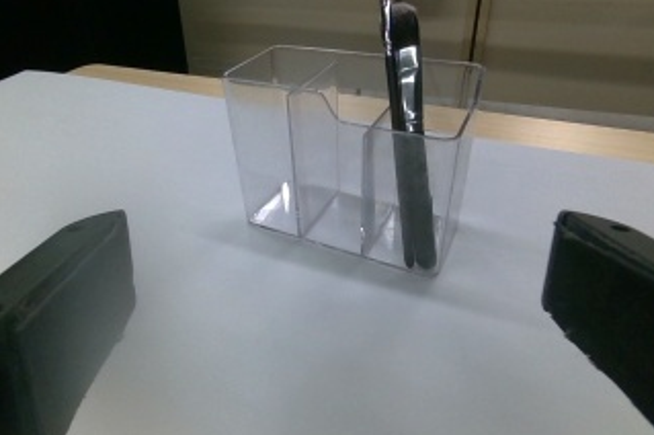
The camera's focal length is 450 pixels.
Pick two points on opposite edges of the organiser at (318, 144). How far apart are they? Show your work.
Physical size ≈ 11.4 cm
Edge pixels: (325, 245), (357, 53)
Size in pixels = √((357 − 325)² + (245 − 53)²) = 195 px
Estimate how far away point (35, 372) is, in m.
0.06
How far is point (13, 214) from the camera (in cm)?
32.4
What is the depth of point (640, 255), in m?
0.07
